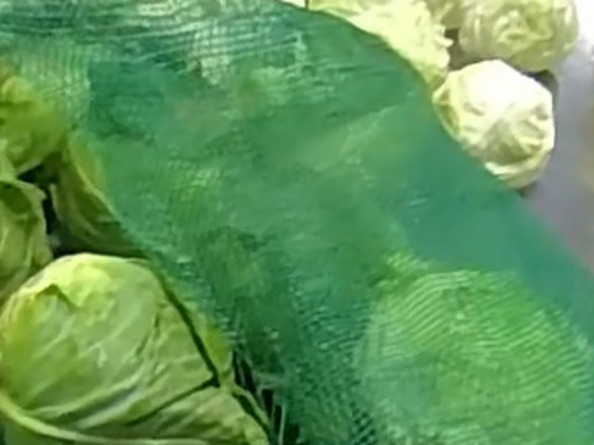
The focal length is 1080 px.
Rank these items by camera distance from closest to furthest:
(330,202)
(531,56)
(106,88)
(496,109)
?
1. (330,202)
2. (106,88)
3. (496,109)
4. (531,56)

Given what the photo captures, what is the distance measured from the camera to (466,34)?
4.045ft

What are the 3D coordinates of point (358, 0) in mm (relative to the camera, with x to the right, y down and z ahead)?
(67, -242, 1181)

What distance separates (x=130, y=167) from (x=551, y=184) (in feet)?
1.970

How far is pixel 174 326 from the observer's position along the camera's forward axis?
65.8 centimetres

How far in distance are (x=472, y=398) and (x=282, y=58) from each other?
1.104ft

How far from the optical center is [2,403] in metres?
0.639

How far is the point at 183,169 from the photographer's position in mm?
777

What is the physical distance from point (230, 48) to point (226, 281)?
237mm

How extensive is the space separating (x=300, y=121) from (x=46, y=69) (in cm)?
19.9

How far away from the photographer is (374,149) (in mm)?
820

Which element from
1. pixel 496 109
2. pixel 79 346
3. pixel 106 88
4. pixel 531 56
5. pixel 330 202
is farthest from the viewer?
pixel 531 56

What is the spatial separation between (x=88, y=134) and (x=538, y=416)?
0.404 m

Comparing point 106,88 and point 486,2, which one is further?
point 486,2

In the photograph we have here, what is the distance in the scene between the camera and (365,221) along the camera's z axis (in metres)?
0.710

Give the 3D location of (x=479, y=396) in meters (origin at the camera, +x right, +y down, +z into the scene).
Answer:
(0.102, 0.098, 0.604)

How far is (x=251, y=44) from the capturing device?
0.848 m

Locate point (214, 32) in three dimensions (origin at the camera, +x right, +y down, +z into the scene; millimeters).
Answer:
(-64, -149, 847)

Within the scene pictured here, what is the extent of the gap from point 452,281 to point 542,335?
6.8 cm

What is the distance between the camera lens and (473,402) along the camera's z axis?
1.993ft

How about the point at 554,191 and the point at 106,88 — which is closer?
the point at 106,88

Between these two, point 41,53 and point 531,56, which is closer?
point 41,53

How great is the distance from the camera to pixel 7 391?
0.636 meters
